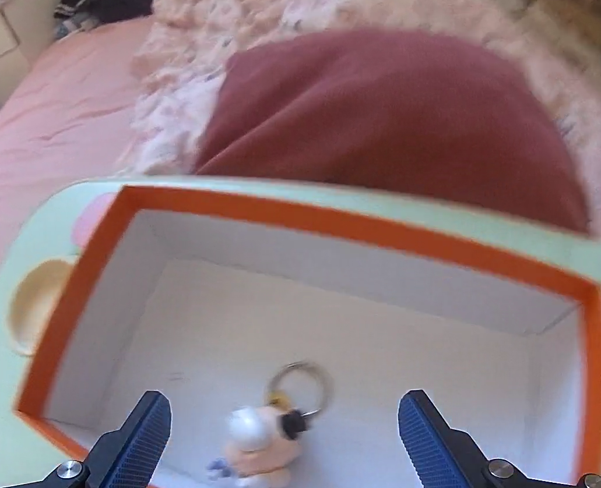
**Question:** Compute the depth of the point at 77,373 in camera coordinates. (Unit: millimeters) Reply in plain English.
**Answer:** It's 141 mm away.

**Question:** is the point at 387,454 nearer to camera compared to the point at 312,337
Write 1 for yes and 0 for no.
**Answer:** 1

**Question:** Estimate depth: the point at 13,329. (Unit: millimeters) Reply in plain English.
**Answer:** Close to 198 mm.

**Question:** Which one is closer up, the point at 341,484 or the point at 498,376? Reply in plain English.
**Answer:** That's the point at 341,484.

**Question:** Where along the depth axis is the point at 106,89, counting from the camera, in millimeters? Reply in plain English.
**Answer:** 652 mm from the camera.

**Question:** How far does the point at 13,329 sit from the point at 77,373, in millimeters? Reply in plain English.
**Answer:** I get 119 mm.

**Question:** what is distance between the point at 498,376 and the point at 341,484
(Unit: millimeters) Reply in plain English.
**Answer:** Roughly 99 mm.

